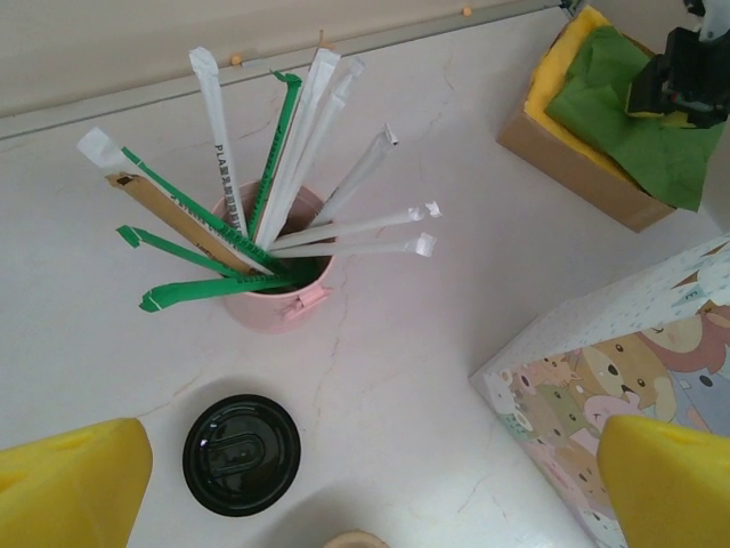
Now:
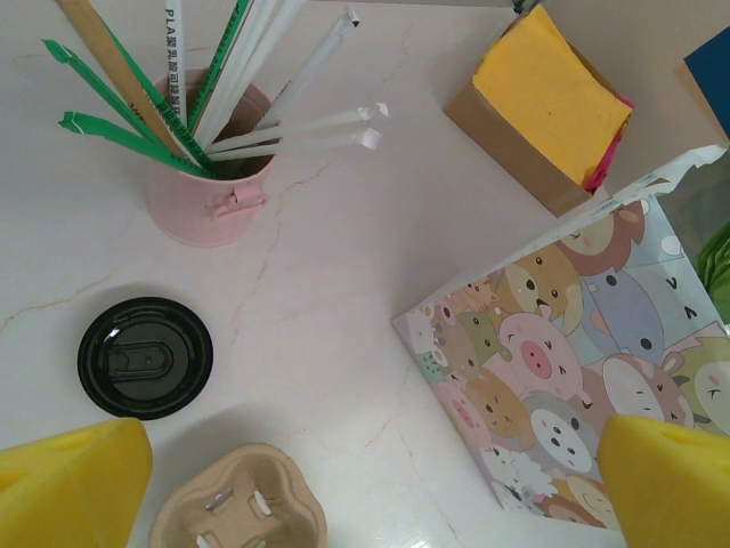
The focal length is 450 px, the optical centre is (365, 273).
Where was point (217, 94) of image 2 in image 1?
[271, 203]
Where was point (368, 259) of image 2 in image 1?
[438, 317]
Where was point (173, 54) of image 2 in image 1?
[227, 180]
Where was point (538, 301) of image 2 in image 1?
[624, 388]
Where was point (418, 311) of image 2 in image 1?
[494, 373]
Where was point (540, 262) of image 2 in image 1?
[620, 349]
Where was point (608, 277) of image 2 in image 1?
[702, 377]
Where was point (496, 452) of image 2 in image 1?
[597, 517]
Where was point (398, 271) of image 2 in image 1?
[470, 324]
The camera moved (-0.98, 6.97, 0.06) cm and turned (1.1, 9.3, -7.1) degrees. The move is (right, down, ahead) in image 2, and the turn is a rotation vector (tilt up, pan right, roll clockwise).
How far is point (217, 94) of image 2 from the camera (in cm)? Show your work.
In image 1: (271, 203)
Lens distortion: small
Corrected for the turn = (271, 203) rotated by (-1.1, -9.3, 7.1) degrees = (201, 193)
Parallax in y = 193 − 94 = 99 px
Pixels from centre = 193 − 273 = -80 px
Depth = (focal length × move down − pixels from centre × move ahead) ÷ parallax = (450 × 6.97 − (-80) × 0.06) ÷ 99 = (3136.5 − (-4.8)) ÷ 99 = 3141.3 ÷ 99 = 31.7 cm
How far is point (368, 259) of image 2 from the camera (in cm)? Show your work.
In image 1: (438, 317)
Lens distortion: small
Corrected for the turn = (438, 317) rotated by (-1.1, -9.3, 7.1) degrees = (358, 329)
Parallax in y = 329 − 259 = 70 px
Pixels from centre = 329 − 273 = 56 px
Depth = (focal length × move down − pixels from centre × move ahead) ÷ parallax = (450 × 6.97 − 56 × 0.06) ÷ 70 = (3136.5 − 3.36) ÷ 70 = 3133.14 ÷ 70 = 44.8 cm
